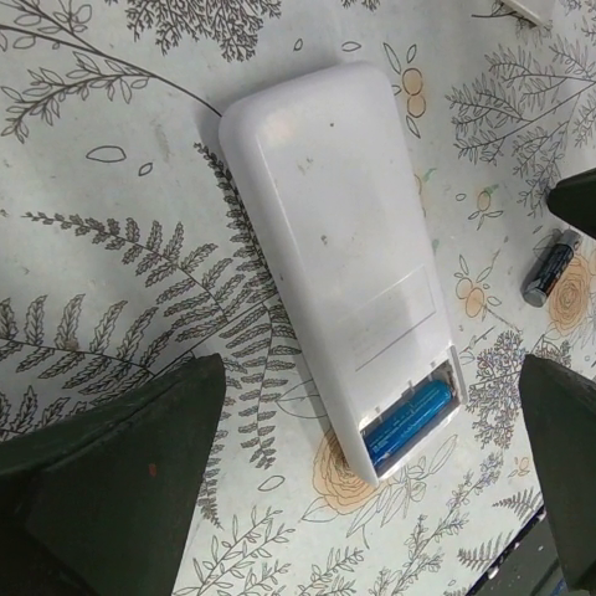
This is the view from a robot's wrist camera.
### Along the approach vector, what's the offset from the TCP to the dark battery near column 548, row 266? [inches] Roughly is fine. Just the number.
4

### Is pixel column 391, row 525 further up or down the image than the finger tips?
Down

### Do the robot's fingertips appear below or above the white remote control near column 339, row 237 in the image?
Below

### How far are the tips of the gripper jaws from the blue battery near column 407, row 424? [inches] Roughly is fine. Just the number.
2

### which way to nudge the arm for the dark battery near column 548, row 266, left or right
right

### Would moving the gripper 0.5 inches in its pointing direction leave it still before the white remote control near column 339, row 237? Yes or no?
Yes

